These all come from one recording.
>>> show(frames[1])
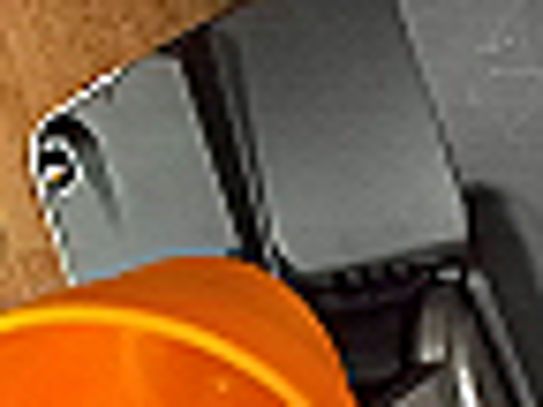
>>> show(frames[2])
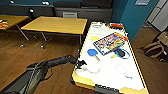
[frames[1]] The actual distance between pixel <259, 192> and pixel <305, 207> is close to four centimetres.
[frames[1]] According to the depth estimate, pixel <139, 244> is sixty-three centimetres from the camera.
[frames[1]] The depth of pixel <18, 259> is one hundred nineteen centimetres.
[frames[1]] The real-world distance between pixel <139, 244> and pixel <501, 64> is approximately thirty-five centimetres.
